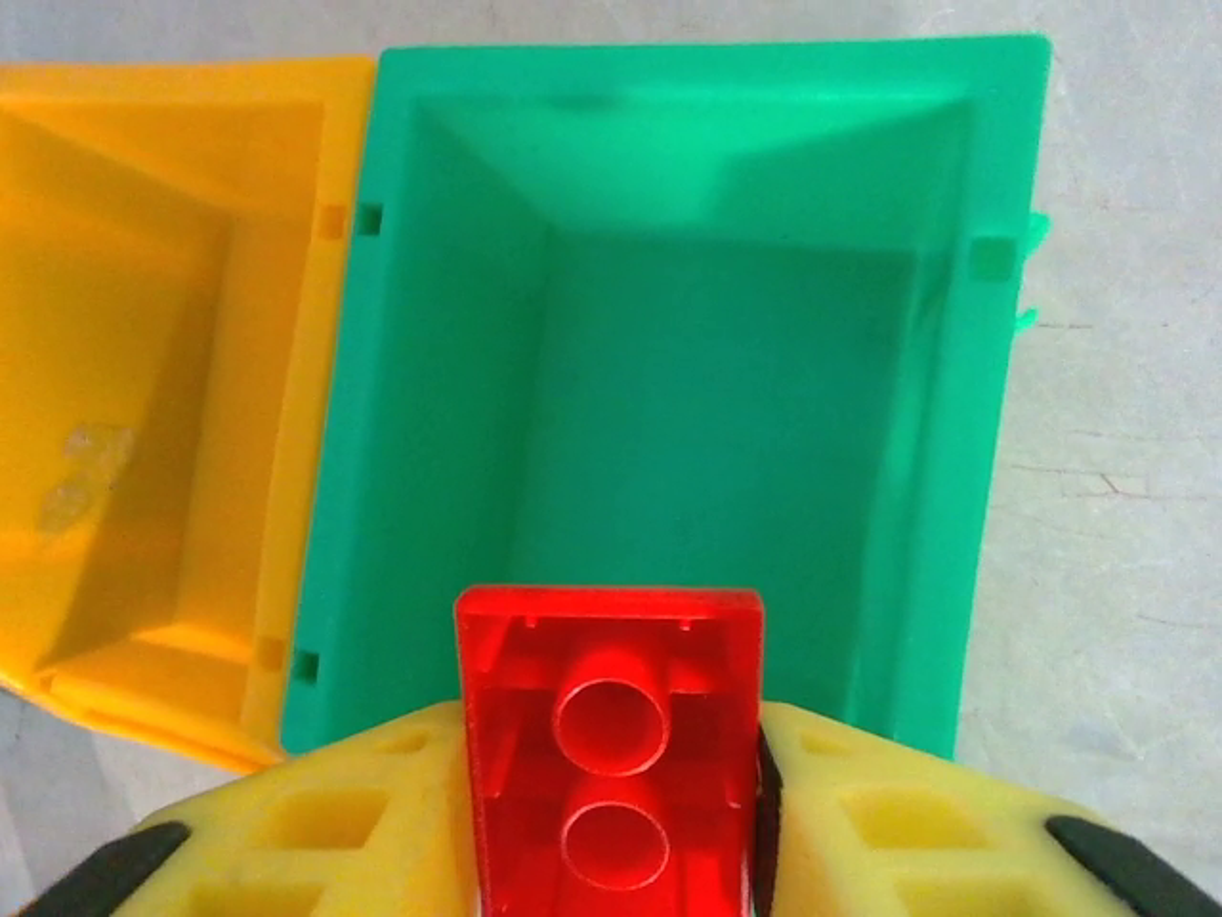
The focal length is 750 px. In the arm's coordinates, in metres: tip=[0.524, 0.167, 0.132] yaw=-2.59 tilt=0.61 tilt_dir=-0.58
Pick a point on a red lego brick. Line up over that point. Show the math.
Red lego brick: at (608, 765)
Where the gripper would land: (614, 744)
Error right in the image ≈ 0.003 m
Error up in the image ≈ 0.002 m
Image right, in the arm's axes = (cos(yaw), sin(yaw)) = (cos(-2.59), sin(-2.59)) = (-0.852, -0.524)
Image up, in the arm's axes = (-sin(yaw), cos(yaw)) = (0.524, -0.852)
Move = error right × image right + error up × image up = 0.003 × (-0.852, -0.524) + 0.002 × (0.524, -0.852) = (-0.002, -0.003) m
Goal = tip + move = (0.524, 0.167) + (-0.002, -0.003) = (0.522, 0.164) m
Distance to move = √((-0.002)² + (-0.003)²) = 0.004 m
Already lined up (within 0.02 m)? 0.004 < 0.02, so yes
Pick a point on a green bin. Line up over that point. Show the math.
Green bin: at (449, 421)
Where the gripper would land: (614, 744)
Error right in the image ≈ -0.059 m
Error up in the image ≈ 0.051 m
Image right, in the arm's axes = (cos(yaw), sin(yaw)) = (cos(-2.59), sin(-2.59)) = (-0.852, -0.524)
Image up, in the arm's axes = (-sin(yaw), cos(yaw)) = (0.524, -0.852)
Move = error right × image right + error up × image up = -0.059 × (-0.852, -0.524) + 0.051 × (0.524, -0.852) = (0.077, -0.013) m
Goal = tip + move = (0.524, 0.167) + (0.077, -0.013) = (0.601, 0.154) m
Distance to move = √(0.077² + (-0.013)²) = 0.078 m
Already lined up (within 0.02 m)? 0.078 ≥ 0.02, so no
